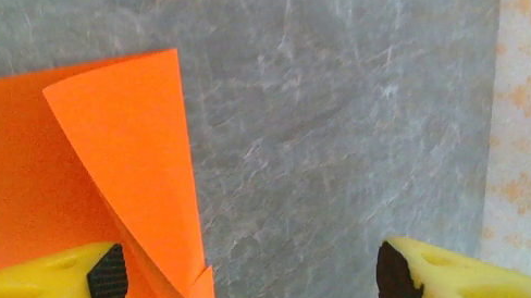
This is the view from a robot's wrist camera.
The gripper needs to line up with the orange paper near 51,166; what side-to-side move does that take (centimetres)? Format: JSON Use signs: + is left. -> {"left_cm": 6.3}
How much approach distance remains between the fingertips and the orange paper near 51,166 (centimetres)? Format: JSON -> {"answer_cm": 4.5}
